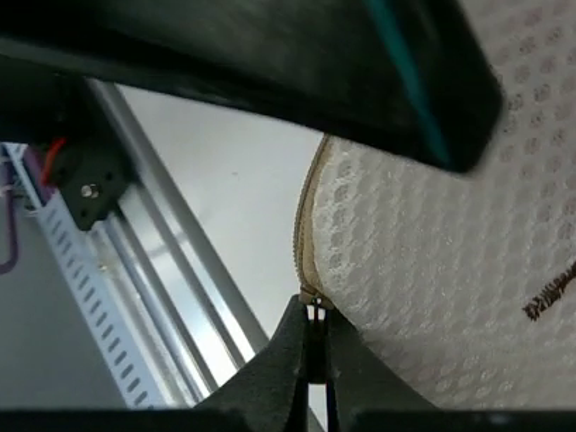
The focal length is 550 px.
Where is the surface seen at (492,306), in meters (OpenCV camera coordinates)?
(0.045, 0.020, 0.118)

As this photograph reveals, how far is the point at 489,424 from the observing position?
33mm

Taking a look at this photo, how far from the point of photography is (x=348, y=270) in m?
0.120

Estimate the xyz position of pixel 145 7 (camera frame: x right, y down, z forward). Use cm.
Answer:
(-1.9, -2.8, 7.6)

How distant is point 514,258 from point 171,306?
0.287 m

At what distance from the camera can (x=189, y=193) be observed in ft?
1.164

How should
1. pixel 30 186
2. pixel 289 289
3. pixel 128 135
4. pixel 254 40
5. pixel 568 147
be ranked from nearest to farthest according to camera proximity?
pixel 254 40, pixel 568 147, pixel 289 289, pixel 128 135, pixel 30 186

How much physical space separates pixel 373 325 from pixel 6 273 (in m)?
0.462

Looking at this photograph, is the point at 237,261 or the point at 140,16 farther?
the point at 237,261

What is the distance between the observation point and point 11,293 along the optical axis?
1.627 ft

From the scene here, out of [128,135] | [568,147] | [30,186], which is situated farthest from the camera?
[30,186]

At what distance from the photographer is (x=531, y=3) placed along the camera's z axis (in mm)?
96

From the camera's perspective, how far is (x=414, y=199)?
0.383ft

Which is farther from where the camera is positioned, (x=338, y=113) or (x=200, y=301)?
(x=200, y=301)

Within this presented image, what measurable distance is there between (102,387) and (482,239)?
0.374 meters

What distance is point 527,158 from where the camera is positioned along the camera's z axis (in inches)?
4.18

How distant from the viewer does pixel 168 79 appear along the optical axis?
0.245 feet

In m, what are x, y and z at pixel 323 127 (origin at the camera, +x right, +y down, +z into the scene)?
(0.005, -0.012, 0.077)

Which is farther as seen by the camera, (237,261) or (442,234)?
(237,261)

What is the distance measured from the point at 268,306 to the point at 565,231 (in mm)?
222

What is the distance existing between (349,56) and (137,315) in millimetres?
347

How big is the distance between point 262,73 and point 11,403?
524 millimetres

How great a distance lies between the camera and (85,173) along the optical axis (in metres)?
0.402
